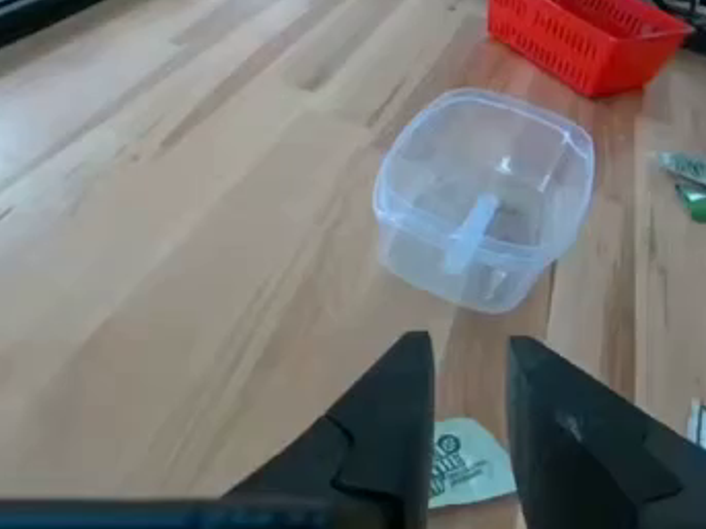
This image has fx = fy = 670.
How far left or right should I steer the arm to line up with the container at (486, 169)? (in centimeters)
3.3 to the right
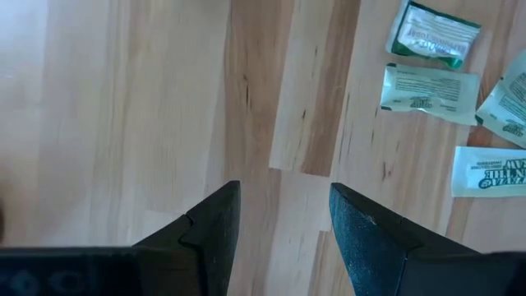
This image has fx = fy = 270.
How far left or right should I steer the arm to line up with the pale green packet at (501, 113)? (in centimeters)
14.8 to the right
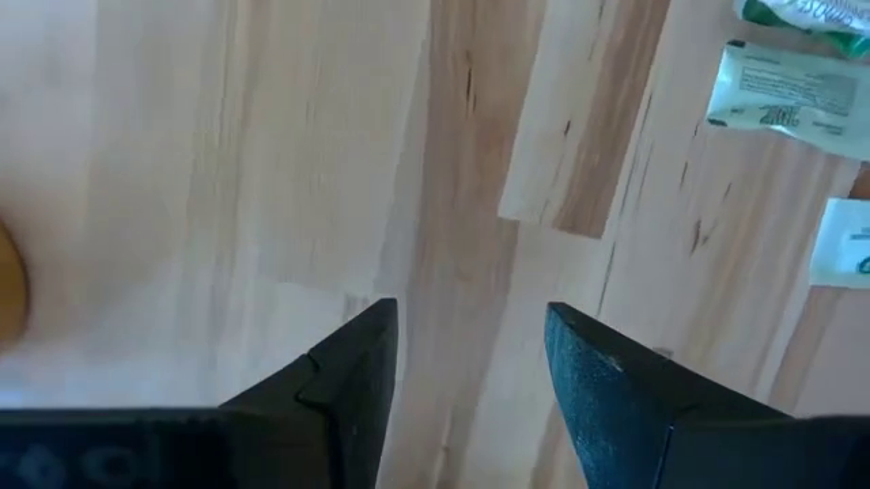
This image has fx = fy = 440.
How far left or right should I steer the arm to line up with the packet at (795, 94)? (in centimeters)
12.5 to the right
